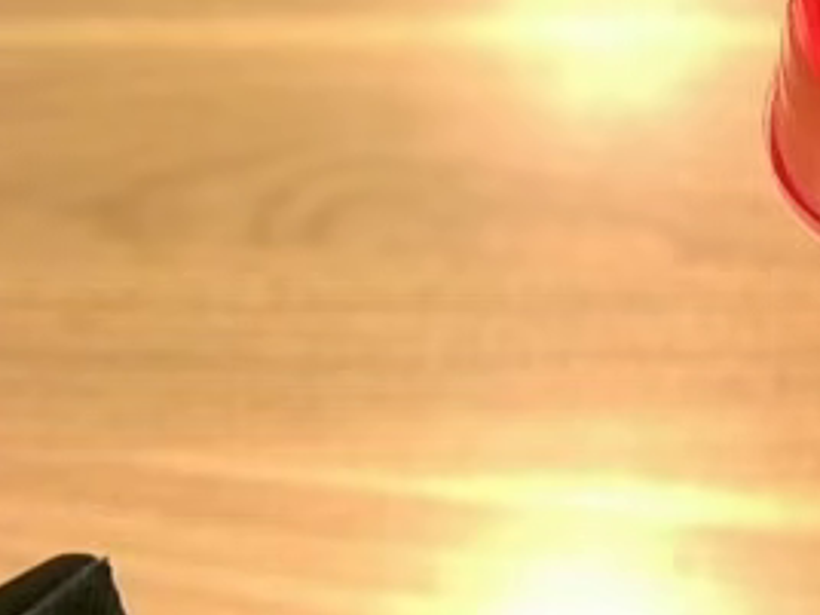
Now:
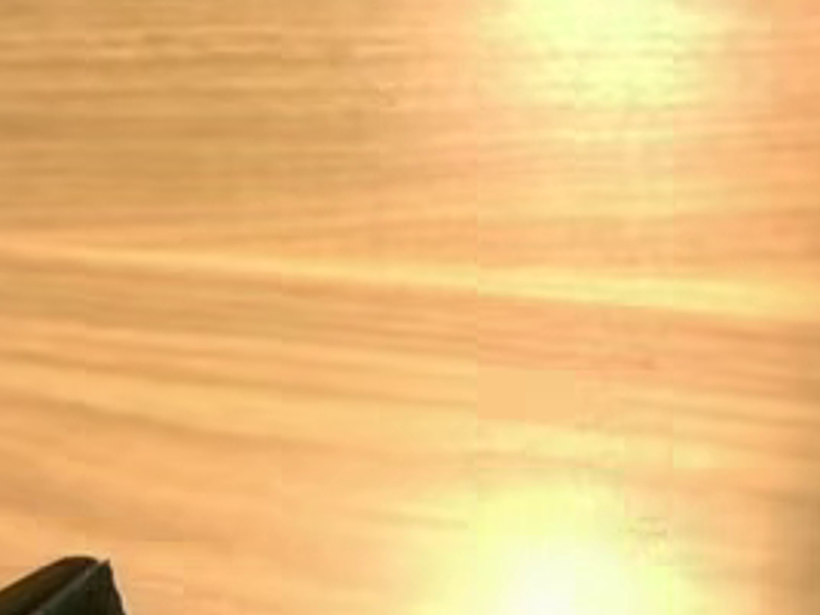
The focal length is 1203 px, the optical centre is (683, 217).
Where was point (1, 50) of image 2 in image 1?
[146, 292]
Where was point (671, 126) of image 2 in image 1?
[703, 368]
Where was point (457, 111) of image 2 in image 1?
[528, 352]
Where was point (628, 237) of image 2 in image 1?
[671, 461]
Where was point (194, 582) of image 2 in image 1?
out of view
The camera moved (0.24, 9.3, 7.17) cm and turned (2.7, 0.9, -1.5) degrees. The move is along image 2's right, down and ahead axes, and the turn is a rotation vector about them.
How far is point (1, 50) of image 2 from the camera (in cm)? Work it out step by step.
Same point in image 1: (146, 292)
Lens distortion: too large to triangulate
Depth ≈ 35.7 cm
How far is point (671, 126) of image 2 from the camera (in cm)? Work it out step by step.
Same point in image 1: (703, 368)
Lens distortion: small
With the camera's turn undone = (703, 368) rotated by (-2.7, -0.9, 1.5) degrees = (679, 426)
Shift in y = 426 - 126 = 300 px
Pixels from centre = 426 - 217 = 209 px
Depth = (focal length * move down - pixels from centre * move ahead) / shift = (1203 * 9.3 - 209 * 7.17) / 300 = (11187.9 - 1498.53) / 300 = 9689.37 / 300 = 32.3 cm
